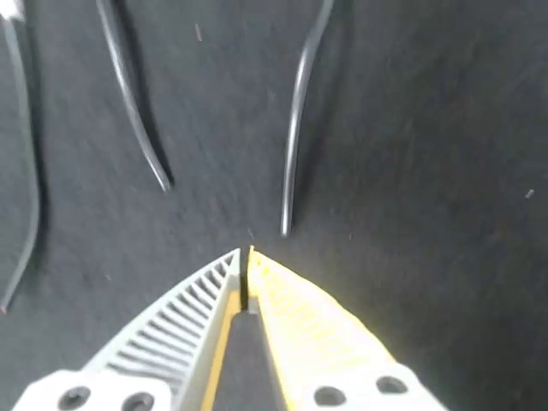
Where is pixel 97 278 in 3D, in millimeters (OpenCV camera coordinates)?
(-77, 36, 180)

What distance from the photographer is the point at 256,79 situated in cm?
17.1

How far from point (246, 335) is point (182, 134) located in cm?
9.4

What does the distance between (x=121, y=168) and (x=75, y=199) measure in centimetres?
2.6

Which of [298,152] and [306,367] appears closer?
[306,367]

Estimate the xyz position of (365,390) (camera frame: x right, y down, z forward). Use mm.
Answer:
(19, 36, 73)

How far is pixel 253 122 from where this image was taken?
0.565 ft

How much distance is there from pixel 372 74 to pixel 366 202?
0.06 m

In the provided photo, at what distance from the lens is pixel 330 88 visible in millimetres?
169

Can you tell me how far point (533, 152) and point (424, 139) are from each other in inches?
1.82

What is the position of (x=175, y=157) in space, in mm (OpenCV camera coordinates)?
(-40, -19, 175)

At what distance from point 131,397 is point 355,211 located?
0.403 ft

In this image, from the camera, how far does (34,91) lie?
17.8 centimetres

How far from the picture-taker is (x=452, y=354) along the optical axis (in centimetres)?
17.1

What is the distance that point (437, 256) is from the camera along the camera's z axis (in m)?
0.17

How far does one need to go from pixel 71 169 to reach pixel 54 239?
0.109ft

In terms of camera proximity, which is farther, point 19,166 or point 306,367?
point 19,166

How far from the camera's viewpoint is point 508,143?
0.546 ft

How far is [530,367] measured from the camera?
6.67 inches

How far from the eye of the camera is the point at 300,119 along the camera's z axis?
17.1cm
